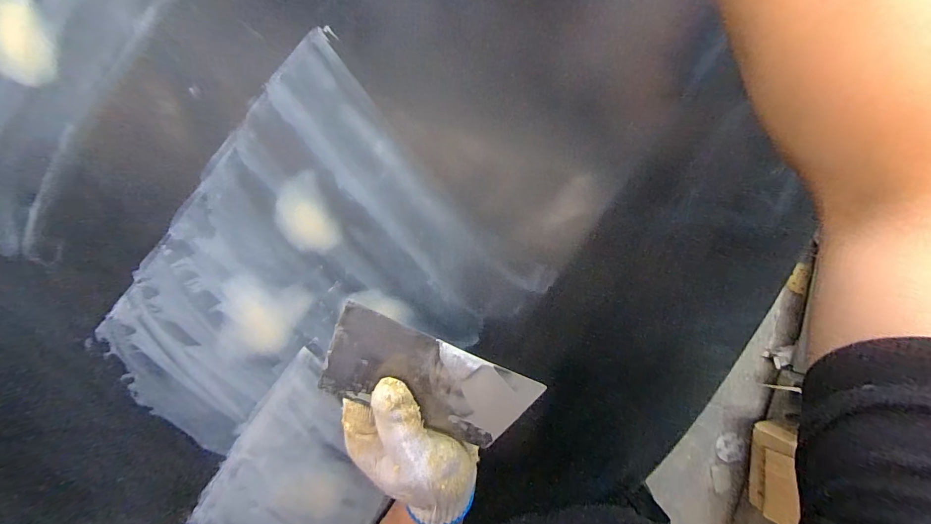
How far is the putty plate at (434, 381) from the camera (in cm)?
24.9
